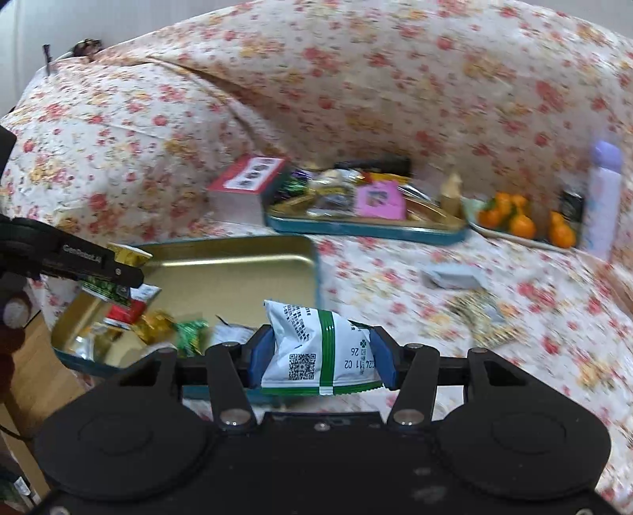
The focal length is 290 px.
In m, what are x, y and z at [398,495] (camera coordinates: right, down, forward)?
(0.012, 0.039, 0.036)

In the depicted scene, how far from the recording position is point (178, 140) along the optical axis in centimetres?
40.6

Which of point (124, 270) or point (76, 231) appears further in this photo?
point (76, 231)

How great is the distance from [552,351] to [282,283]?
310 millimetres

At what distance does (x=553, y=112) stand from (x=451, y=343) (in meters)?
0.402

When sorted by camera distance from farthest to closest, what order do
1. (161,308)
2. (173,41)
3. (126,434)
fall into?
(173,41) → (161,308) → (126,434)

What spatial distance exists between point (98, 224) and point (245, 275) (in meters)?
0.224

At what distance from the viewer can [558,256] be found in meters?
0.331

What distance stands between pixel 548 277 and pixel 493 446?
0.367m

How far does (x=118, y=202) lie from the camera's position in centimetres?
33.0

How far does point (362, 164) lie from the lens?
0.509 meters

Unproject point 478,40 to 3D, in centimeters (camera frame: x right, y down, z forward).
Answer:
(23.1, -33.0, 30.5)

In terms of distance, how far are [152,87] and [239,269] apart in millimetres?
382

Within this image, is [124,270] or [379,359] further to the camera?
[124,270]

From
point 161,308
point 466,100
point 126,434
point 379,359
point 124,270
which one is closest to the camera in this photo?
point 126,434

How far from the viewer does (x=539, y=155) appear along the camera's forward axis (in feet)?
1.250

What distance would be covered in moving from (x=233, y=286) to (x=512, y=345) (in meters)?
0.316

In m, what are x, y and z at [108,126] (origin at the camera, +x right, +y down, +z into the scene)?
(-0.331, -0.204, 0.327)

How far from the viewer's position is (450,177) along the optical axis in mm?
432

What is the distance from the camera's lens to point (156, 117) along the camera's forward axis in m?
0.386

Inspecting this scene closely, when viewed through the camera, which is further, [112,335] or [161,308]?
[161,308]

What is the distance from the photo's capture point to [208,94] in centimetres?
46.4

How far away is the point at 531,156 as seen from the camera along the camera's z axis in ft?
1.281
